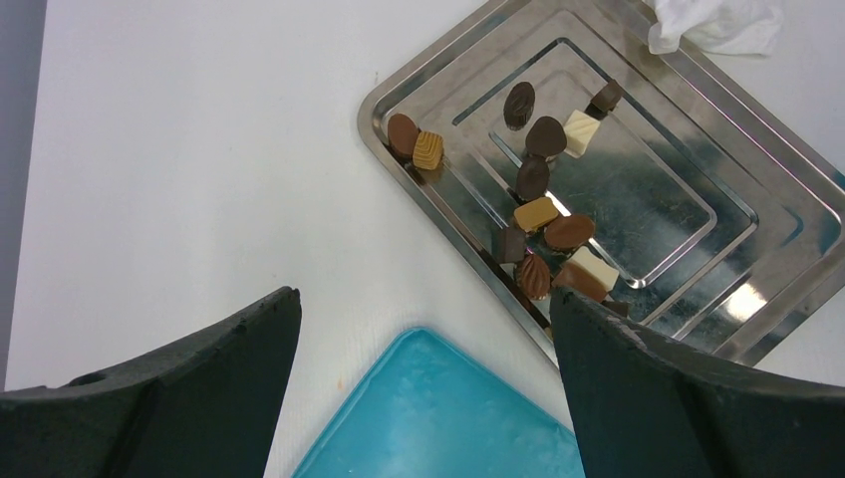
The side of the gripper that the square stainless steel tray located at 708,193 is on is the right.
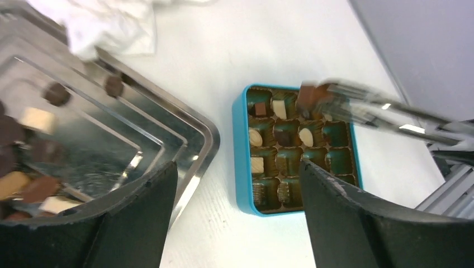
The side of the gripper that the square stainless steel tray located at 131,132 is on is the left.
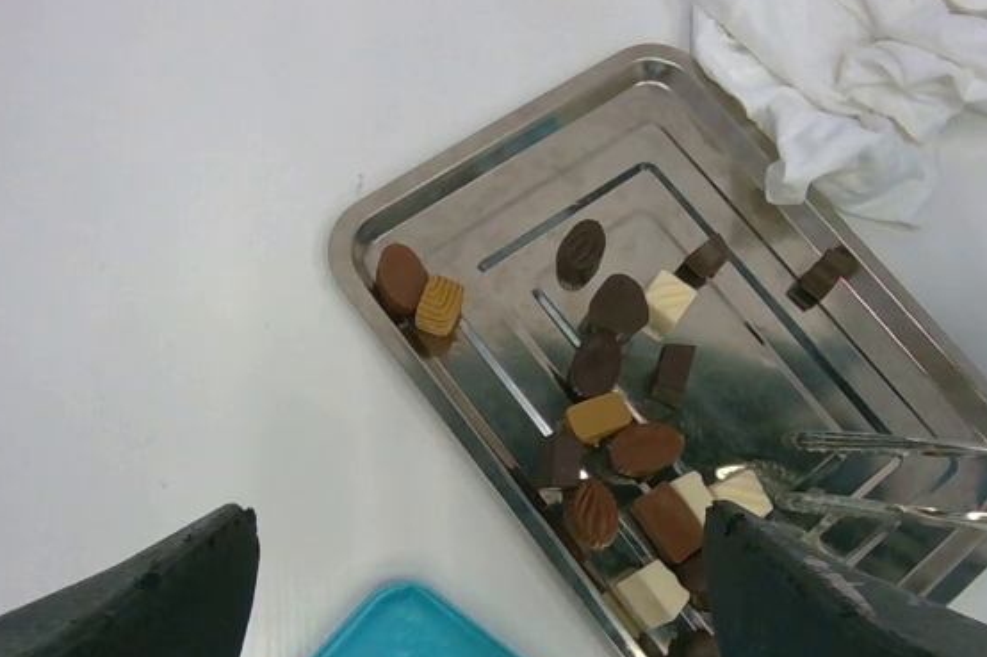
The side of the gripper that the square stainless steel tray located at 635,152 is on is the right.
